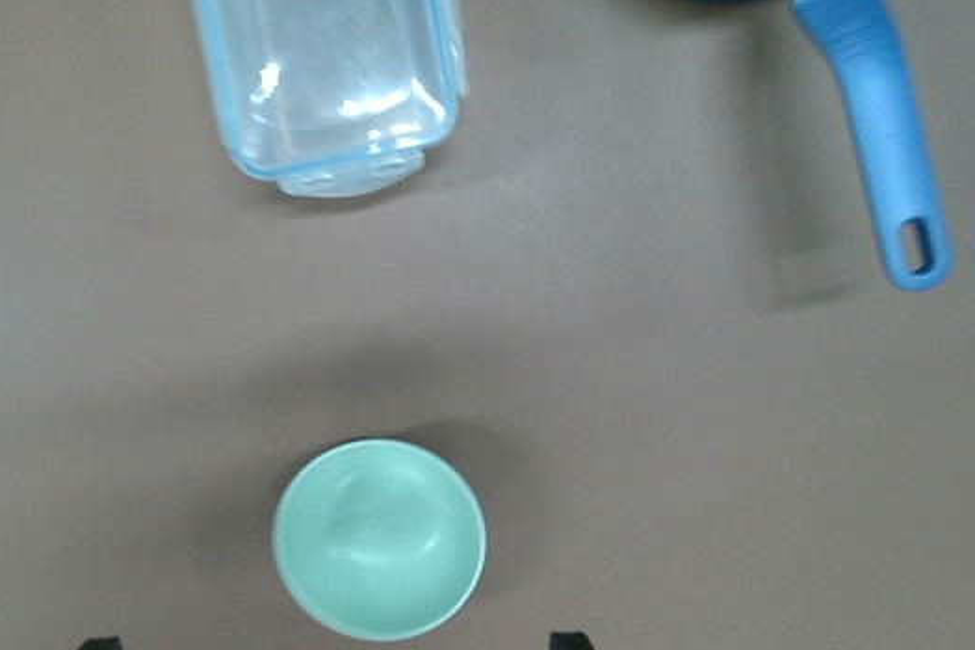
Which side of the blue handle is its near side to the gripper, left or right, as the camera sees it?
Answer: left
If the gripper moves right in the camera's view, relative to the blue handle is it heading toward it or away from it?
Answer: toward it
